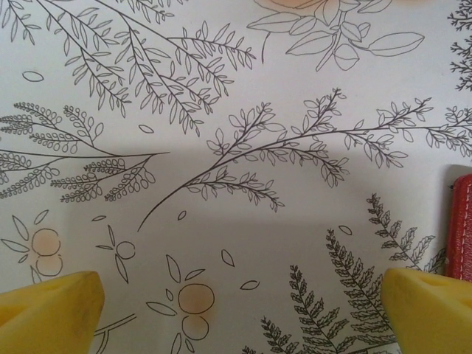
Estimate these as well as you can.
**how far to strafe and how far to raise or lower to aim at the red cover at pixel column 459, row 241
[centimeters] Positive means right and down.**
(+7.3, -1.0)

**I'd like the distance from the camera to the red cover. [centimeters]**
9.6

